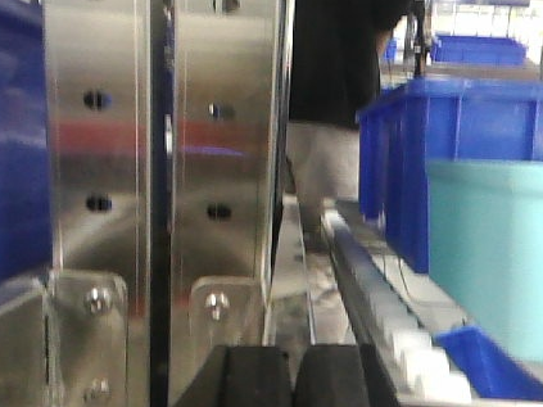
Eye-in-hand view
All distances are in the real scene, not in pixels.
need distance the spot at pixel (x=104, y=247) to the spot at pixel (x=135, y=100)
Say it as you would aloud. seven centimetres
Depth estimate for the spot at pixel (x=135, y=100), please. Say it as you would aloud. twenty-nine centimetres
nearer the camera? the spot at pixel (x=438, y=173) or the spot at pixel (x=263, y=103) the spot at pixel (x=263, y=103)
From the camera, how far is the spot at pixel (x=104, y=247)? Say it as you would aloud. thirty-one centimetres
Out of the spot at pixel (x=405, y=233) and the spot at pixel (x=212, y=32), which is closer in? the spot at pixel (x=212, y=32)
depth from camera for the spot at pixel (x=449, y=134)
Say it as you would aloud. fifty-five centimetres
